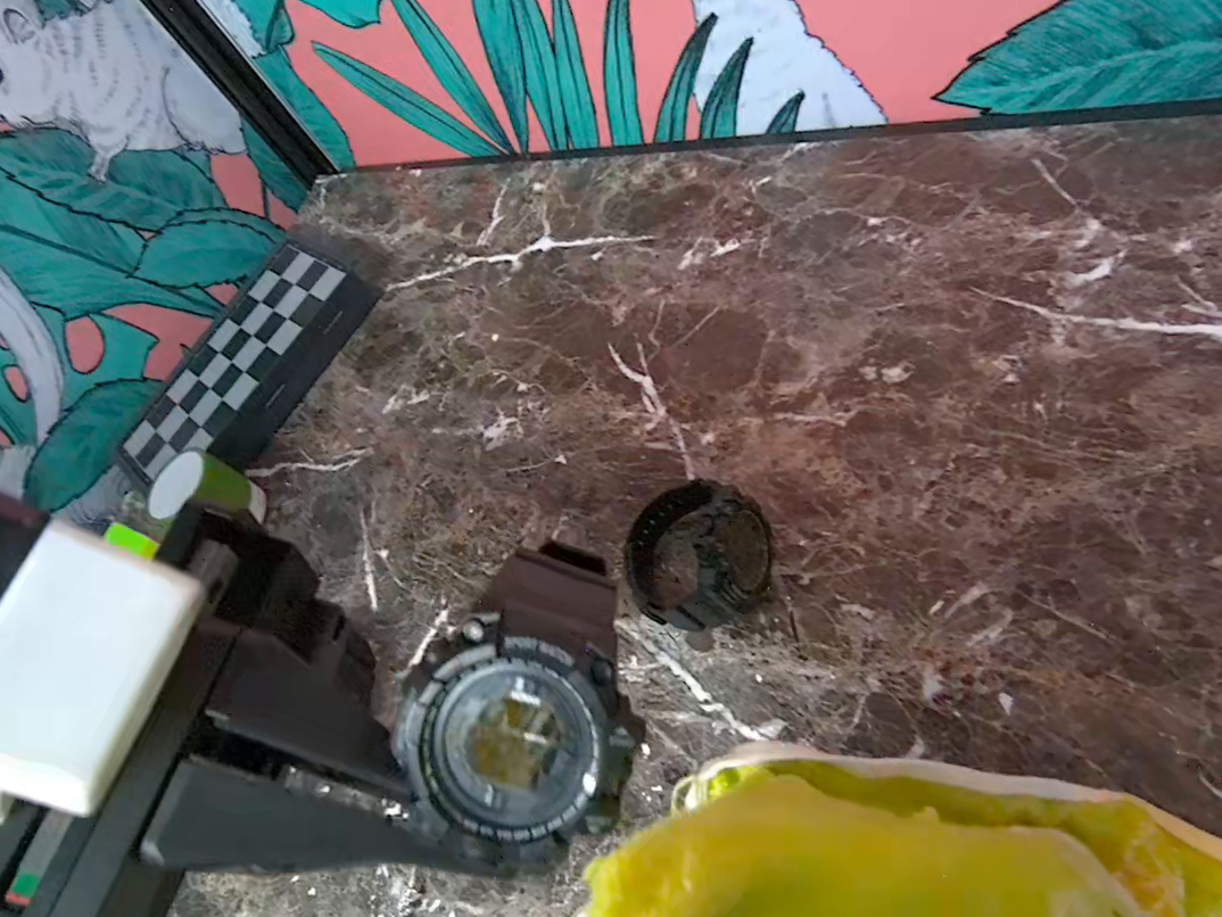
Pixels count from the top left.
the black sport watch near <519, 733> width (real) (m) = 0.047
